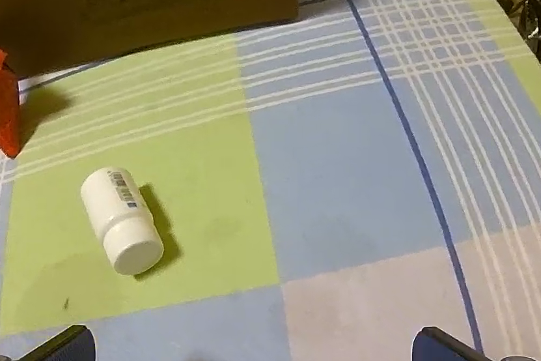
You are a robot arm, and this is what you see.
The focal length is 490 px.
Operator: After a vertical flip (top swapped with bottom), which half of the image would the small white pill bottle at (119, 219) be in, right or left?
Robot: left
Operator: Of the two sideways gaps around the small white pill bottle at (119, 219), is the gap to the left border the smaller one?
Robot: yes
